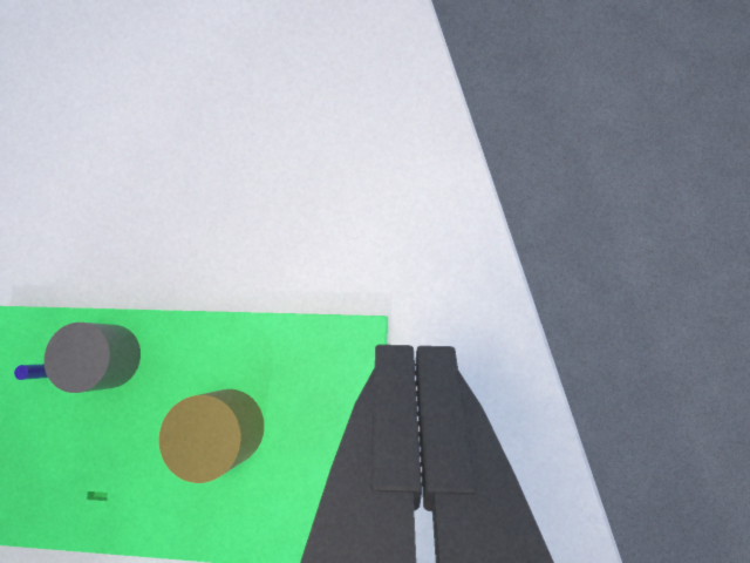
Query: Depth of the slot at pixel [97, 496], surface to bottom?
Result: 0.5 centimeters
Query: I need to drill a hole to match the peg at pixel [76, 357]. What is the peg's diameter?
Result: 3.2 centimeters
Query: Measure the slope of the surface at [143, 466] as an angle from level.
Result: 0 degrees
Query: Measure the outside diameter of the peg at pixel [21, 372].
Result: 0.7 centimeters
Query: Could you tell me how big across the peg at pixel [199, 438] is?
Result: 3.6 centimeters
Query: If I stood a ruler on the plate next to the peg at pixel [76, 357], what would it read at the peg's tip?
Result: 2.5 centimeters
